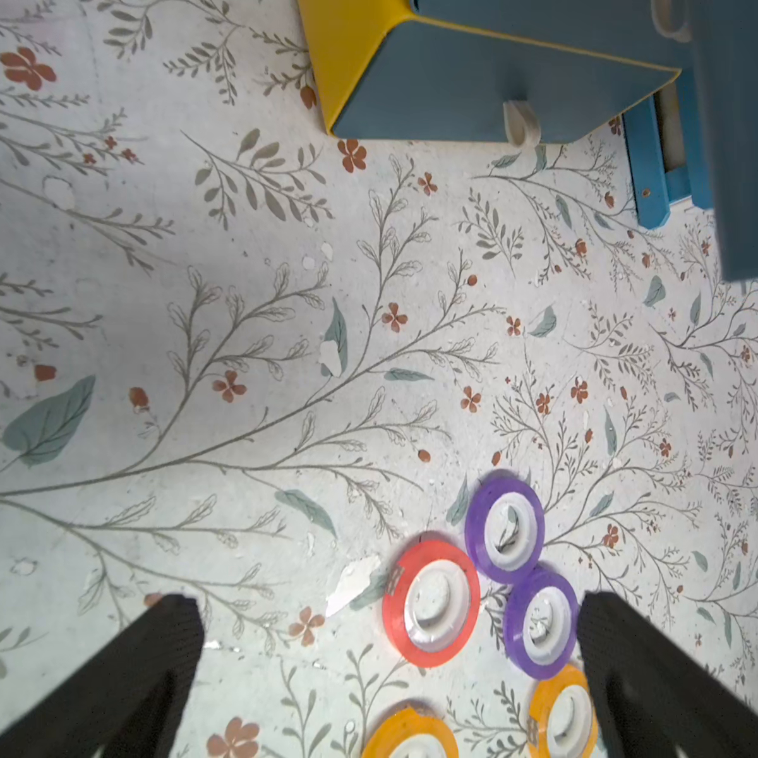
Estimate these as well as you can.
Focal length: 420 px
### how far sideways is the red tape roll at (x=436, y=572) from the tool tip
Close to 0.018 meters to the right.

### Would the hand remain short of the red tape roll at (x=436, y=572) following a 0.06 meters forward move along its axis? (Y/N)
Y

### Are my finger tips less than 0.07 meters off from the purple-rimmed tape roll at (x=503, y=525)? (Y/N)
N

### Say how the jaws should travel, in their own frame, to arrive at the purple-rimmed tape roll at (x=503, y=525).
In the end effector's own frame, reaching the purple-rimmed tape roll at (x=503, y=525) takes a move of 0.059 meters to the right, 0.092 meters down and 0.117 meters forward.

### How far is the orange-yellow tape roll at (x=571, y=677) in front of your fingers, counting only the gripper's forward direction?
0.089 meters from the fingertips.

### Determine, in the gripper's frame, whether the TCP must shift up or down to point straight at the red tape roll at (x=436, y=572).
In the gripper's frame, pointing straight at the red tape roll at (x=436, y=572) requires the gripper to move down.

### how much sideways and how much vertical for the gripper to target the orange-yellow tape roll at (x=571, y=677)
The move is 0.103 meters to the right and 0.180 meters down.

